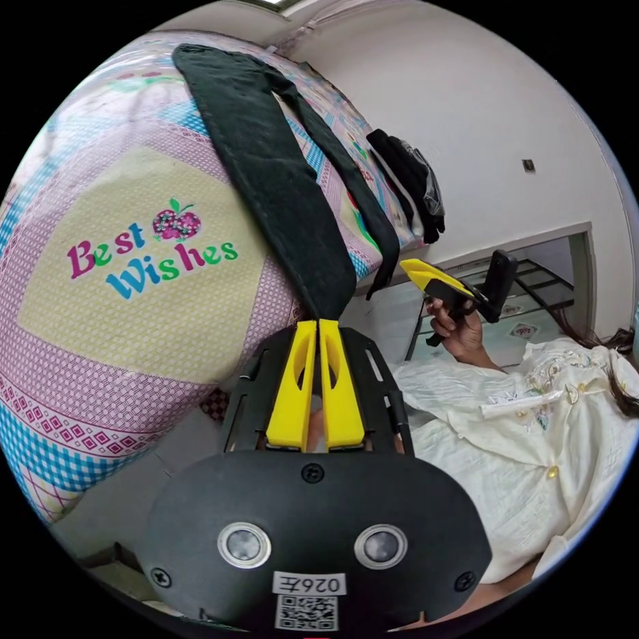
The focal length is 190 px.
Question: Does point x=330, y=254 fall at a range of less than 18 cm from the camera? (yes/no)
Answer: No.

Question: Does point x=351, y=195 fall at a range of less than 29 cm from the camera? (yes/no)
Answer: No.

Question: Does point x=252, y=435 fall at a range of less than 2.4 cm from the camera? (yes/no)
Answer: No.

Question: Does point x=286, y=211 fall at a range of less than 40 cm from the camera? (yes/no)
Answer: Yes.

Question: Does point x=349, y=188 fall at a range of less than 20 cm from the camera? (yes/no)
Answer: No.

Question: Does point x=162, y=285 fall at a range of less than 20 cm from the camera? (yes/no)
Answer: Yes.

